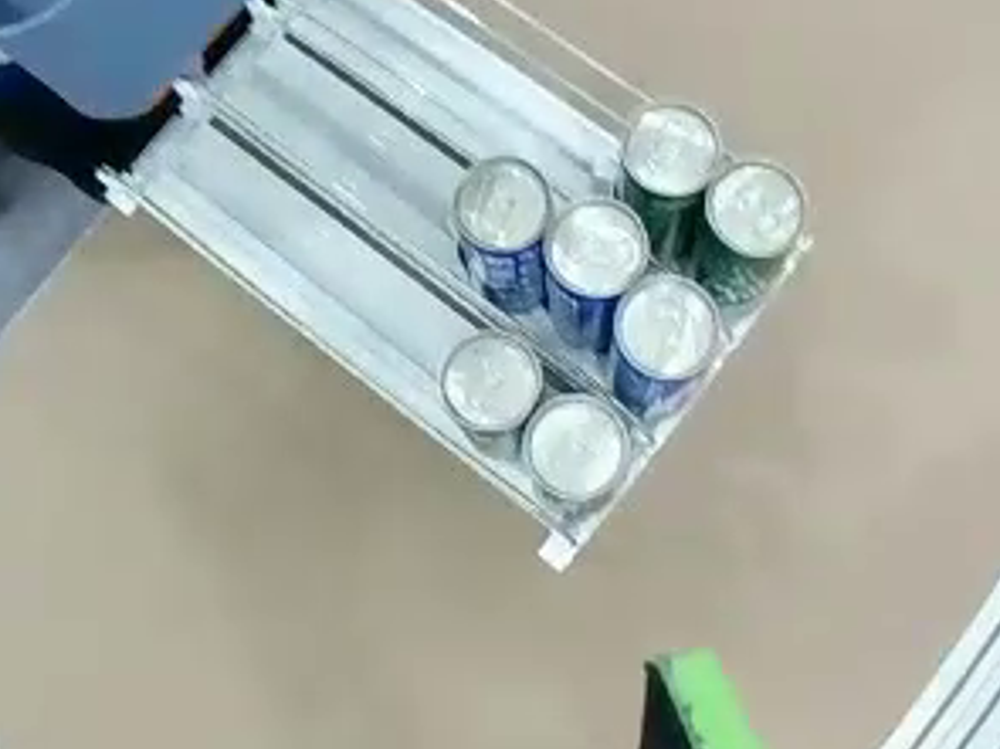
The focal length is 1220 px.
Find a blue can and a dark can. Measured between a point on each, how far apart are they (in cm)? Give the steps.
Blue can: pixel (666, 320), depth ≈ 57.6 cm
Dark can: pixel (500, 208), depth ≈ 60.9 cm
Gap in the image plane ≈ 9.5 cm
Depth gap = 60.9 - 57.6 = 3.3 cm
Straight-line distance = √(gap in the image plane² + depth gap²) = √(9.5² + 3.3²) = 10.1 cm
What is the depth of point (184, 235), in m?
0.788
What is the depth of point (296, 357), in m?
0.756
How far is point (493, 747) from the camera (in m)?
0.676
